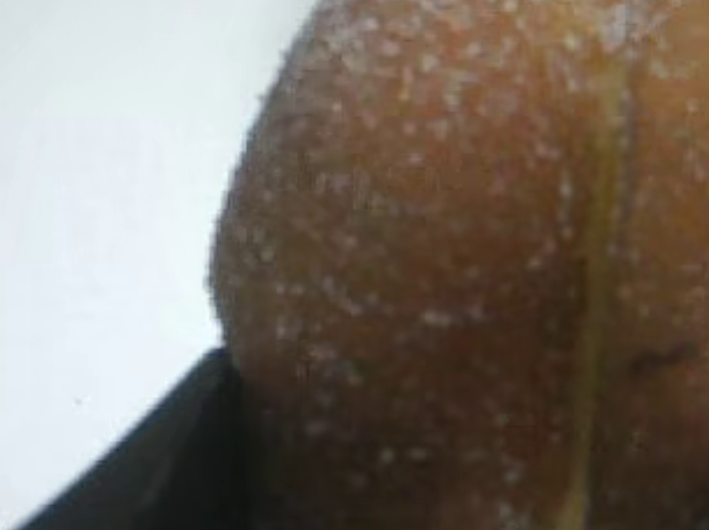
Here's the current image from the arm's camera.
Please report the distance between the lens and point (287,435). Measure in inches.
About 4.1 in.
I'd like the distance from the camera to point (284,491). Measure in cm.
About 10.7 cm.
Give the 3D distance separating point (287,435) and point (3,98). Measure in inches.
About 4.9 in.
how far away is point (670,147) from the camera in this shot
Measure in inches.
About 3.7 in.
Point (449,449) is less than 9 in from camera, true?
Yes.
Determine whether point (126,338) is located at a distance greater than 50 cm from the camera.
No.
